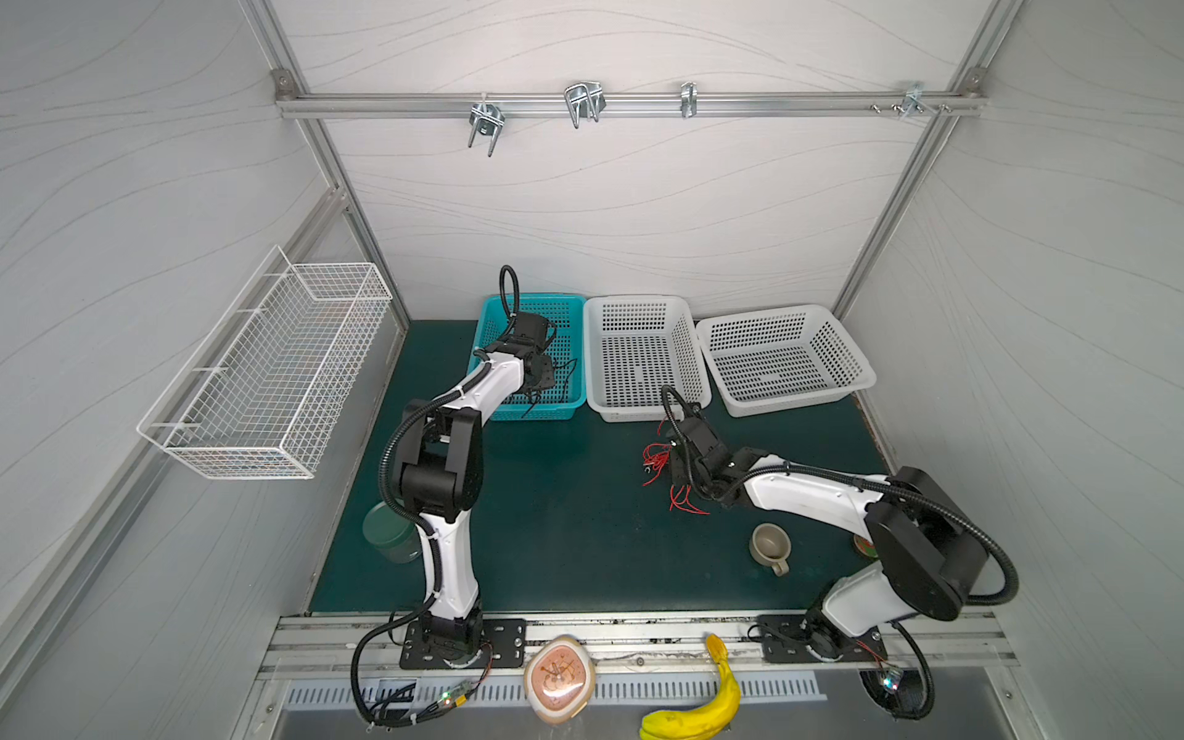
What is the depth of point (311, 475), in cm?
59.9
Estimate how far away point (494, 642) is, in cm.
75.0
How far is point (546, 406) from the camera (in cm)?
92.3
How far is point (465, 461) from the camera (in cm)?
53.5
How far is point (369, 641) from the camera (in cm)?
66.5
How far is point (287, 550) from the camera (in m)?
0.79
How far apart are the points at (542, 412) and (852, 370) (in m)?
0.72
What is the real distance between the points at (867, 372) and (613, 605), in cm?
73.9
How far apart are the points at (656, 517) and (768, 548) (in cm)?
21.6
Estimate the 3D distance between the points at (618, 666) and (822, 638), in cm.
32.0
